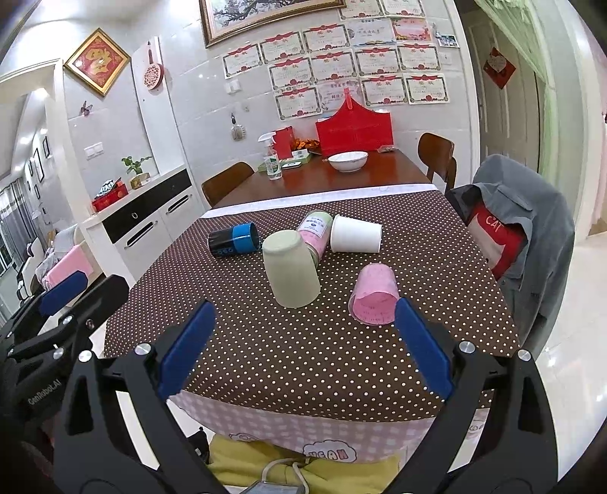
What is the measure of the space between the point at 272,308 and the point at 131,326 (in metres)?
0.330

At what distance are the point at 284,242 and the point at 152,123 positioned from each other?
194.5 centimetres

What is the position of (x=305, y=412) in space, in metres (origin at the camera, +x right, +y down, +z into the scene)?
(0.001, 0.219, 0.229)

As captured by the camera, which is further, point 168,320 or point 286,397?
point 168,320

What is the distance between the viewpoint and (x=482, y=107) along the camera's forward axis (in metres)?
1.656

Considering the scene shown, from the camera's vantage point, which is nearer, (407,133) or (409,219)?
(409,219)

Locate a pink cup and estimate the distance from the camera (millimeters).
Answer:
(374,300), 279 millimeters

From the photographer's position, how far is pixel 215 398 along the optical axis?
0.268 m

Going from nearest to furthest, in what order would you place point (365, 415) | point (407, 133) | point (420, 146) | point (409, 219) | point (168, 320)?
point (365, 415) → point (168, 320) → point (409, 219) → point (420, 146) → point (407, 133)

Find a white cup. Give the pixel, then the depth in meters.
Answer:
(354, 235), 0.412 meters

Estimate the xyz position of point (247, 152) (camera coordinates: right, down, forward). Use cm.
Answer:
(-40.5, -57.3, 154.6)

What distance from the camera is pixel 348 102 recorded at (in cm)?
107.5

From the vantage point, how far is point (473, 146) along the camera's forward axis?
1.200m

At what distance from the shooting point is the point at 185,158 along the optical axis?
164.4cm

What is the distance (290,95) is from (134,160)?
132.2 centimetres

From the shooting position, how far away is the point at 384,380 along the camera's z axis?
22.1cm

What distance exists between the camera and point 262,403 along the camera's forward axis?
0.242m

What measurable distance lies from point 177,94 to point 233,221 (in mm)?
1431

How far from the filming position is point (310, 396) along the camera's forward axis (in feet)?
0.743

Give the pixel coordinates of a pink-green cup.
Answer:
(316, 230)

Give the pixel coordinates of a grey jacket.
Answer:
[531, 227]
